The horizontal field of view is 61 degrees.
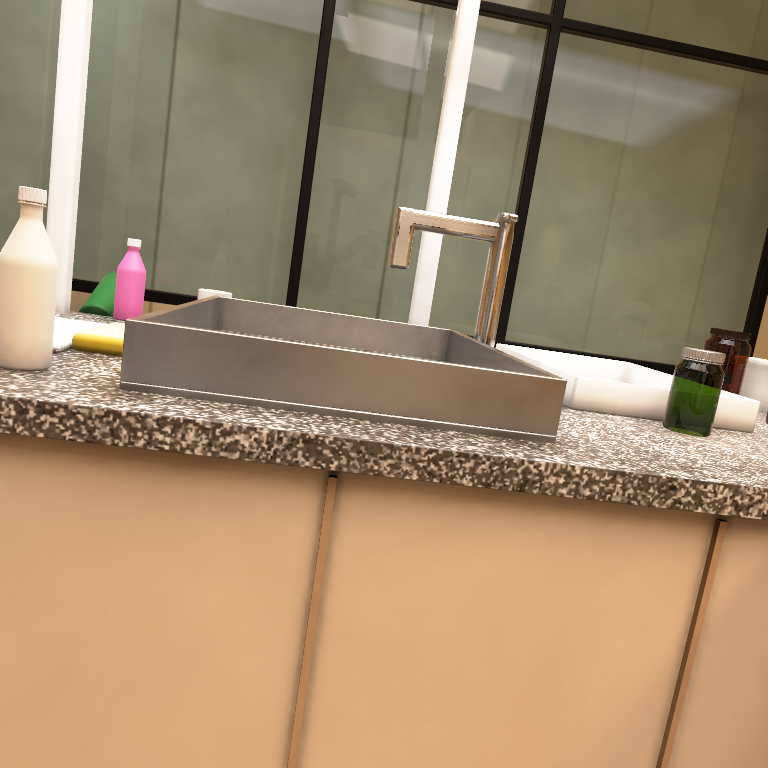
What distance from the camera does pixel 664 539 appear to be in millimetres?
839

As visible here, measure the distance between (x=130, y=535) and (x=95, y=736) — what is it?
265 millimetres

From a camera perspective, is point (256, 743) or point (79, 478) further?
point (256, 743)

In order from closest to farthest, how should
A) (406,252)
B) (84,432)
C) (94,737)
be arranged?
(84,432)
(94,737)
(406,252)

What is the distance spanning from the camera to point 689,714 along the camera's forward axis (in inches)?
35.01

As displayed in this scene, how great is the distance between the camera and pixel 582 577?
2.745 ft

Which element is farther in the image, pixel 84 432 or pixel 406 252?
pixel 406 252

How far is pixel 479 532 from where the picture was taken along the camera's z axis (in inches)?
31.95

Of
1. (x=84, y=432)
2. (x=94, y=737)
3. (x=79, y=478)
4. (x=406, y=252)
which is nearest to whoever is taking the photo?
(x=84, y=432)

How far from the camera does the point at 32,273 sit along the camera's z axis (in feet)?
2.568

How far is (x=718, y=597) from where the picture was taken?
0.862m

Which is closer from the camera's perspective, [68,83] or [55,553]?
[55,553]

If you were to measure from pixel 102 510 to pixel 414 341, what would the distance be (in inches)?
34.69

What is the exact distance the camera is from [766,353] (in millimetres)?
1942

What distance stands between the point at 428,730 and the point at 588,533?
33.0 cm

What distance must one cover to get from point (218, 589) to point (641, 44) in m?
1.613

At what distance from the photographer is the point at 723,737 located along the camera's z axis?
35.49 inches

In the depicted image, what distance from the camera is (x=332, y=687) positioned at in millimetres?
827

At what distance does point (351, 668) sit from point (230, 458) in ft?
1.065

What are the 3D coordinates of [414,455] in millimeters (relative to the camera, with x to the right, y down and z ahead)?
(34, 80, 733)

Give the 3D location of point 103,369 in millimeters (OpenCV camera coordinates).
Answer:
(-380, -20, 889)

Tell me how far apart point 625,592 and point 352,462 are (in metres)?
0.409

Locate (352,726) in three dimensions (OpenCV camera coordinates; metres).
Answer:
(-0.040, 0.438, 0.840)
